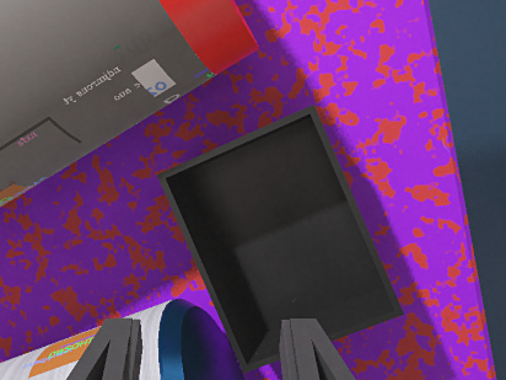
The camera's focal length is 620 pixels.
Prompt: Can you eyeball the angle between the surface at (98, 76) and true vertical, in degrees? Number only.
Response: 46

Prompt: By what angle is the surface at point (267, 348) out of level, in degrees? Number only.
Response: 90

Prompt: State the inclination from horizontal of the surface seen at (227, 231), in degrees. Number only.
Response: 0

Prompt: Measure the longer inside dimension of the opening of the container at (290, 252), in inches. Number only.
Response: 2.5

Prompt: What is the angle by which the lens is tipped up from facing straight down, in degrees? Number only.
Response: 8

